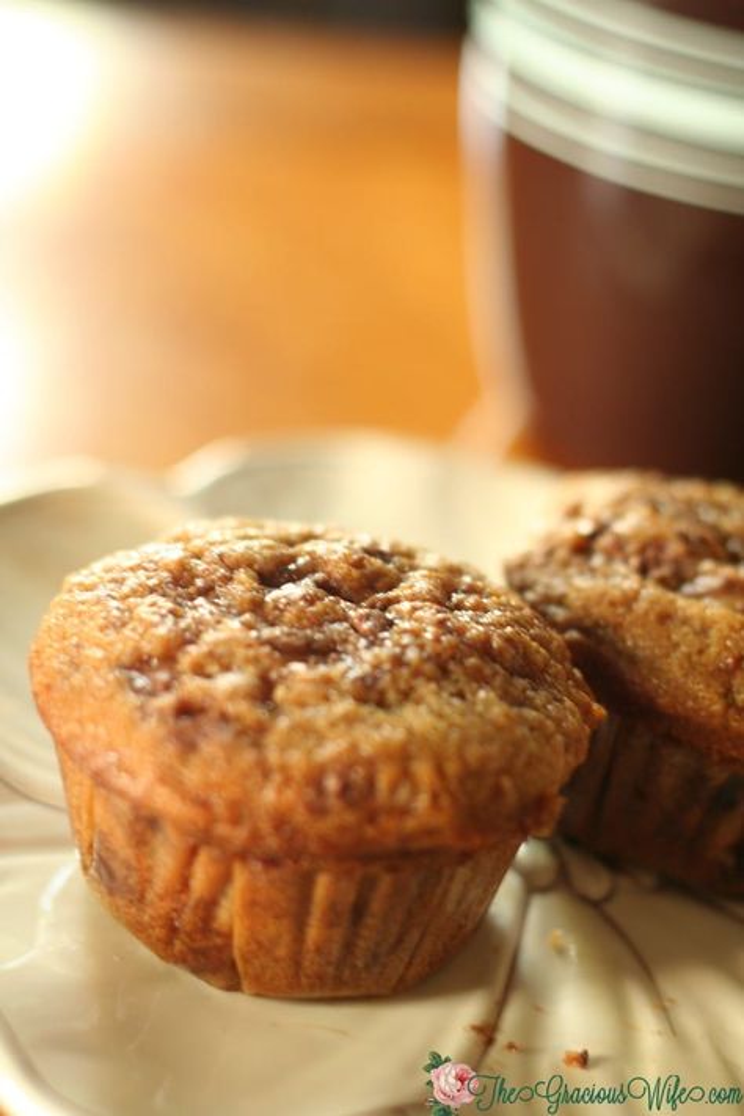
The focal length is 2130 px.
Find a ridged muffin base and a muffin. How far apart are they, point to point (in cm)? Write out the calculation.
Ridged muffin base: at (280, 904), depth ≈ 28.0 cm
Muffin: at (300, 751), depth ≈ 27.0 cm
Gap across the image ≈ 2.1 cm
Depth gap = 28.0 − 27.0 = 1.0 cm
Total distance = √(gap across the image² + depth gap²) = √(2.1² + 1.0²) = 2.3 cm
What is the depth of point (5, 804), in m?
0.31
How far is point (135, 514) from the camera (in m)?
0.37
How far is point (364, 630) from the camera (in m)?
0.29
